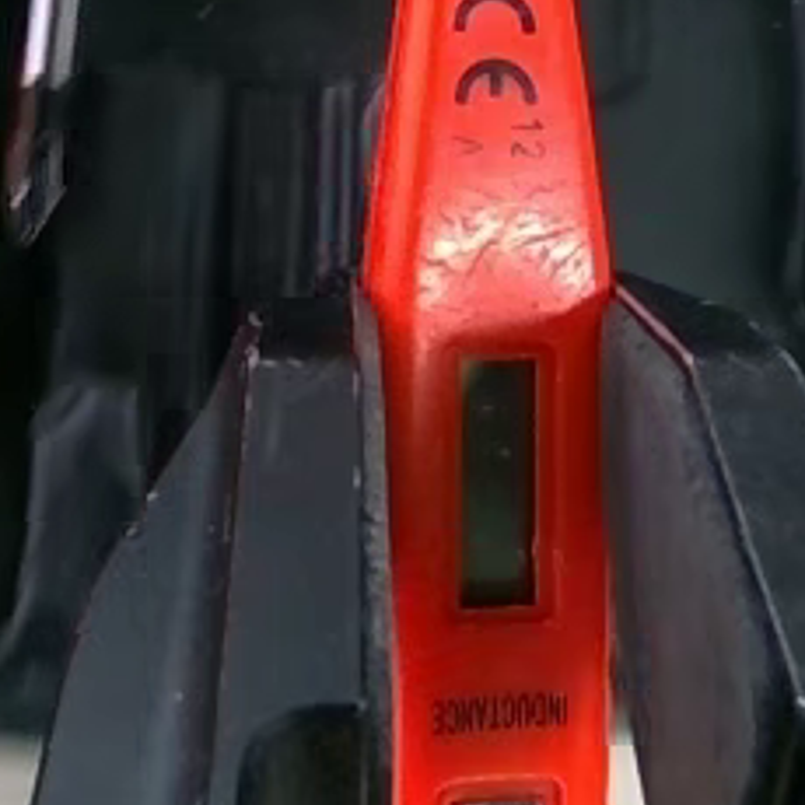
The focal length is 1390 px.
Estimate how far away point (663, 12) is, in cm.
15.3
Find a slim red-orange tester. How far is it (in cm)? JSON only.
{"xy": [488, 278], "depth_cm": 9.3}
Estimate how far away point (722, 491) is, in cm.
7.0
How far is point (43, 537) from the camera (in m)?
0.122
